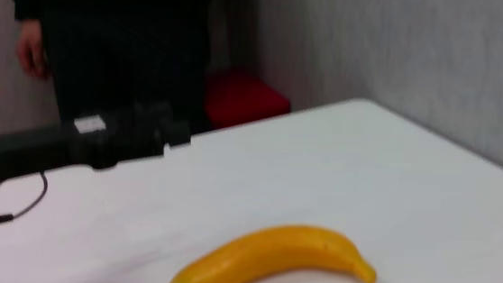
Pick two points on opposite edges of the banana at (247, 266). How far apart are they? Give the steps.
Physical size ≈ 16.5 cm
Opposite edges: (176, 276), (358, 252)
Apparent size = √((358 - 176)² + (276 - 252)²) = 184 px
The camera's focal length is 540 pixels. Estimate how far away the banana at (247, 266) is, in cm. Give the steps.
Distance from the camera = focal length · physical size / apparent size = 540 · 16.5 / 184 = 48.4 cm
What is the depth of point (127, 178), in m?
0.722
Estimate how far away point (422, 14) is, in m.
0.760
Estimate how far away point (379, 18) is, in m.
0.857
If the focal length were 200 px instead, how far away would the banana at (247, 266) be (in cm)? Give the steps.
Distance from the camera = focal length · physical size / apparent size = 200 · 16.5 / 184 = 17.9 cm
